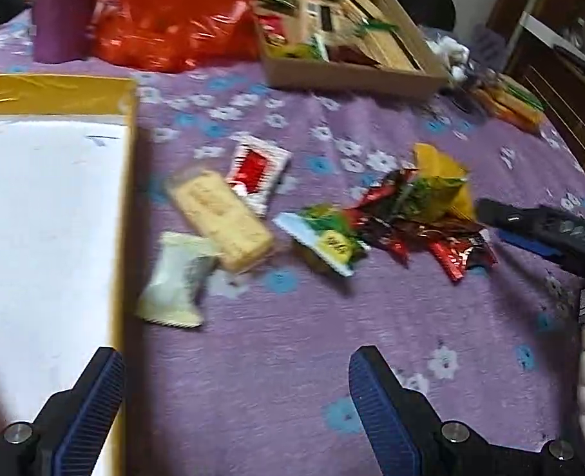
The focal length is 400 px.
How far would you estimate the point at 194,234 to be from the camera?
9.45 inches

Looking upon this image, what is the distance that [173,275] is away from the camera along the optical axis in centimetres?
19.9

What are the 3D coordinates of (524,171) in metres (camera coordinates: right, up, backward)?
(0.292, 0.083, -0.432)

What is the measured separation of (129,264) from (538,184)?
18.06 inches

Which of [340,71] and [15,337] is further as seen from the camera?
[340,71]

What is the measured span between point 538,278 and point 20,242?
40.8 cm

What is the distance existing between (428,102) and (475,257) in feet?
0.874

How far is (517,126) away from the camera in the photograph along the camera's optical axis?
1.714 ft

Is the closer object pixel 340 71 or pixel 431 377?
pixel 431 377

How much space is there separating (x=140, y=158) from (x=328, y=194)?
142 mm

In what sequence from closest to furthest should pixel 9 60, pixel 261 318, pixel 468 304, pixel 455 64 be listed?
pixel 261 318, pixel 468 304, pixel 9 60, pixel 455 64

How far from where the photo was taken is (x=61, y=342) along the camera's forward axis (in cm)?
16.8

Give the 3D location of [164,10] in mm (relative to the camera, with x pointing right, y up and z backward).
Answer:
(-120, 230, -337)

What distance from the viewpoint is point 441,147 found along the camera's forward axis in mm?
398

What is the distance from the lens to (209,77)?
0.362 metres

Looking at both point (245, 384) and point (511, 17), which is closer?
point (245, 384)

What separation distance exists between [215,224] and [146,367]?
95 mm

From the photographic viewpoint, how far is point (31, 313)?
0.170m

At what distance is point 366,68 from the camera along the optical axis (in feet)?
1.201

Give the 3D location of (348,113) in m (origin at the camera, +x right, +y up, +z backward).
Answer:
(0.059, 0.124, -0.383)

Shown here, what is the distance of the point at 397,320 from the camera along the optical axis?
0.243 meters

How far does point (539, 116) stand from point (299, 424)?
0.569m

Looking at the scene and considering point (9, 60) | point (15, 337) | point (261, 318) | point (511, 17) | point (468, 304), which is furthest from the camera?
point (511, 17)
